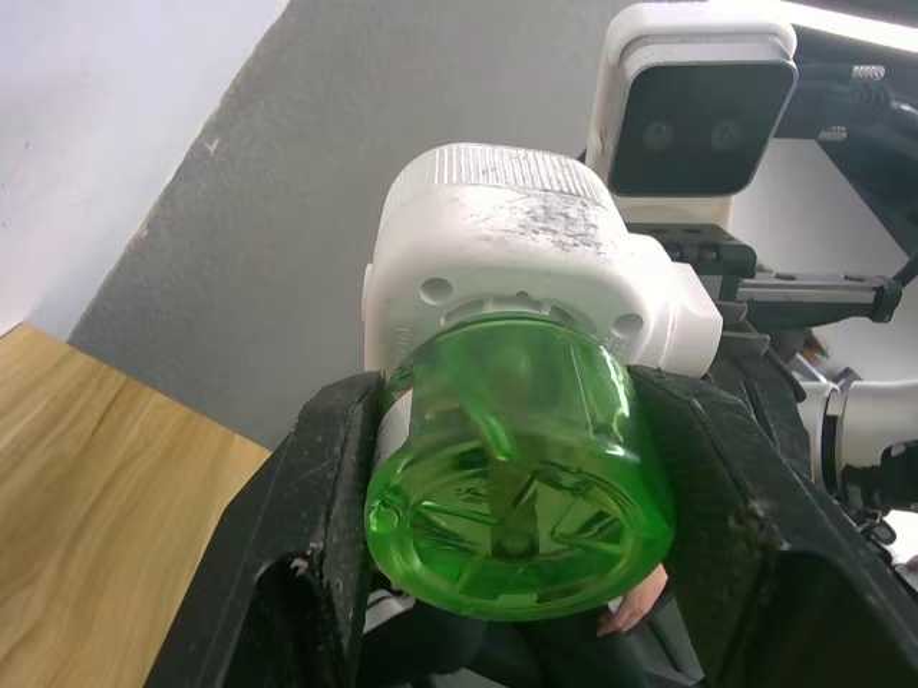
Edge to edge, how wide is the green liquid bottle?
[A] 40 millimeters
[B] 23 millimeters
[C] 13 millimeters
=> A
distance camera the green liquid bottle
[A] 35 millimeters
[B] 50 millimeters
[C] 24 millimeters
[D] 73 millimeters
=> D
